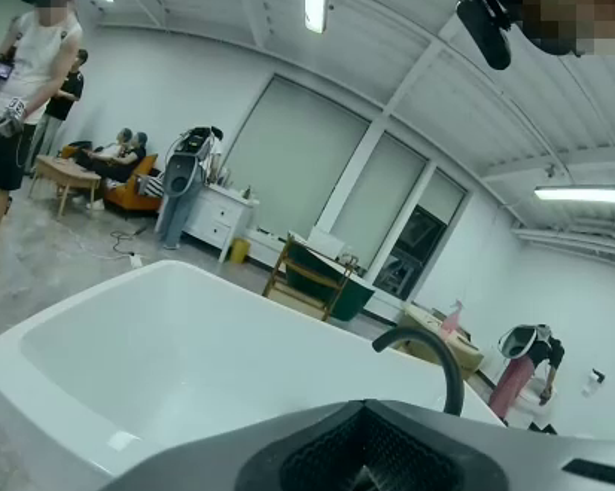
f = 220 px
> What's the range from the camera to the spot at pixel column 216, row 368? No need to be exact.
About 0.81 m.
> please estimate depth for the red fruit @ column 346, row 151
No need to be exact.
I can't answer that: there isn't a red fruit in the photo.
